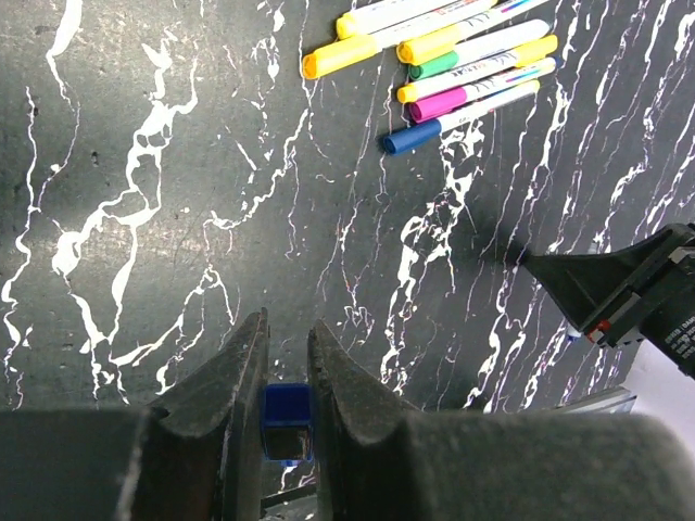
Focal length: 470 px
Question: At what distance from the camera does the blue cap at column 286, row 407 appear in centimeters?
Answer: 11.8

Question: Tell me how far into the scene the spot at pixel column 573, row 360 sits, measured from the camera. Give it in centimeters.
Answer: 58.7

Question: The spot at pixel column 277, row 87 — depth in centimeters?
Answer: 23.4

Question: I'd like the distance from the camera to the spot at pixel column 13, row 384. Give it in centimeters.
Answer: 19.9

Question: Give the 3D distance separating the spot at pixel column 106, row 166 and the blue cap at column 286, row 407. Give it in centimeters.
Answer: 14.2

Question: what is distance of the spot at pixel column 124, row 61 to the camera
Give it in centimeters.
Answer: 18.7

